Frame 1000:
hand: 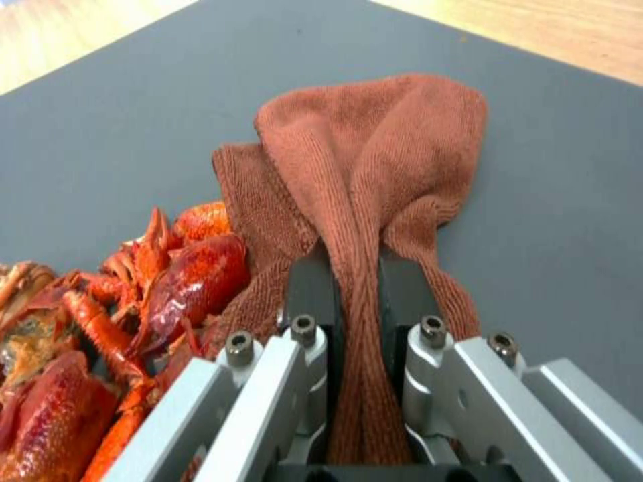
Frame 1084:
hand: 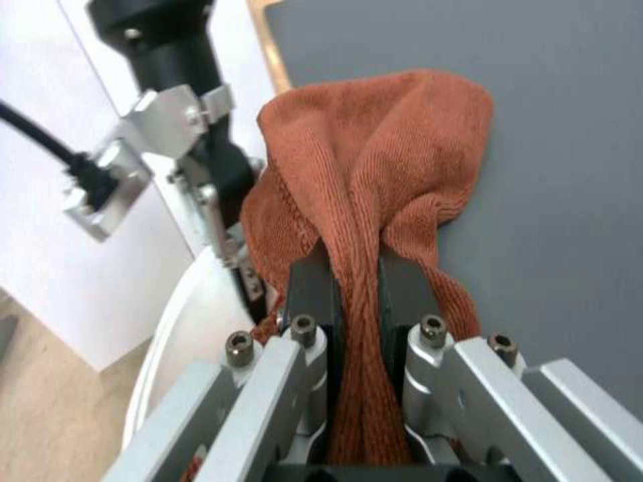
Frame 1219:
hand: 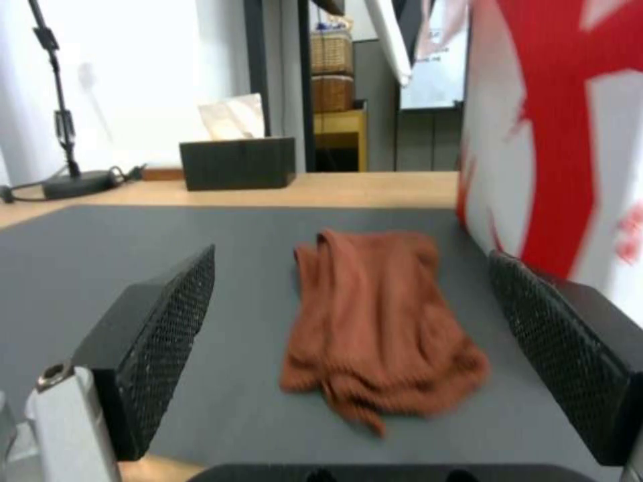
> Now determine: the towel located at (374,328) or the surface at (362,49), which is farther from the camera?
The surface at (362,49) is farther.
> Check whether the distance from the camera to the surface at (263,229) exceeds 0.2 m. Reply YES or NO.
YES
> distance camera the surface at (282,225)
It's about 0.489 m away.
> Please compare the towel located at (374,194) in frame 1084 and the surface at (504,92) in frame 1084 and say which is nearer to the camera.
The towel located at (374,194) in frame 1084, I think.
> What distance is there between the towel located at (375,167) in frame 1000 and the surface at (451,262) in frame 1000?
roughly 0.047 m
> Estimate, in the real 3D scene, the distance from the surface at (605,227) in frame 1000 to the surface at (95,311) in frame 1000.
Roughly 0.225 m in a straight line.
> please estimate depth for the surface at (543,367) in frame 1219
It's about 0.094 m away.
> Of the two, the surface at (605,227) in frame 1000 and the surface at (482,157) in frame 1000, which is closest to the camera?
That's the surface at (605,227) in frame 1000.
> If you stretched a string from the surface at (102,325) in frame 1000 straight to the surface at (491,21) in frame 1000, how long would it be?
Looks like 0.304 m.
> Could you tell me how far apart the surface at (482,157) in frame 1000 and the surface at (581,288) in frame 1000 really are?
About 0.070 m, straight-line.
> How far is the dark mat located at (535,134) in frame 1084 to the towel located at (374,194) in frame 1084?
Around 0.104 m, point to point.
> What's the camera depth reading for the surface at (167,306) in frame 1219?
Roughly 0.090 m from the viewpoint.
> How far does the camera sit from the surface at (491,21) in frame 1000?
That's 0.259 m.
